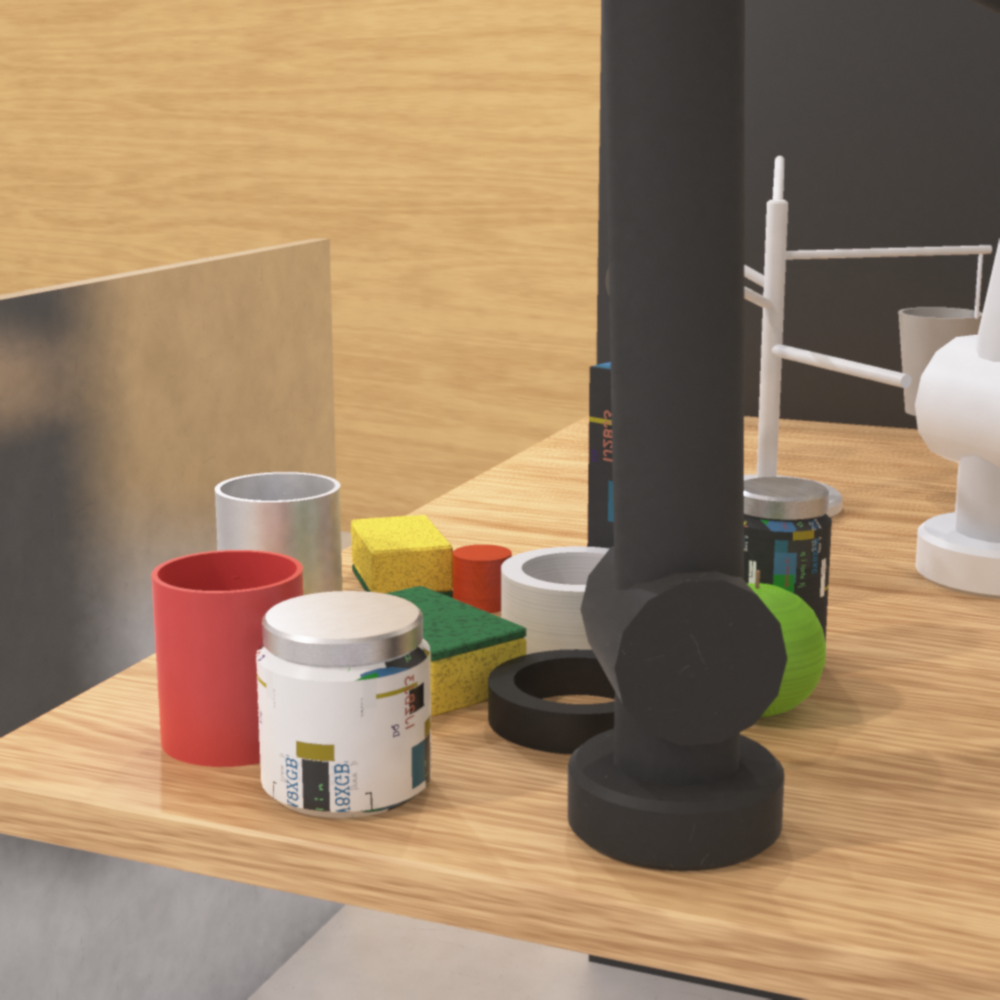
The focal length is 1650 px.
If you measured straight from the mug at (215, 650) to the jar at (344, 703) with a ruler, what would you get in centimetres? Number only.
10.2

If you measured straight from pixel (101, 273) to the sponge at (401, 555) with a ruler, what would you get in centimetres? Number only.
330.1

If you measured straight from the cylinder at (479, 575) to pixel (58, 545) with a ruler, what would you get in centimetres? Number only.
57.0

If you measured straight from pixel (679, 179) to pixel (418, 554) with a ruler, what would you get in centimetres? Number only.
50.1

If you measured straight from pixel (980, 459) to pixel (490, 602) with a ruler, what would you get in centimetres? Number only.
36.7

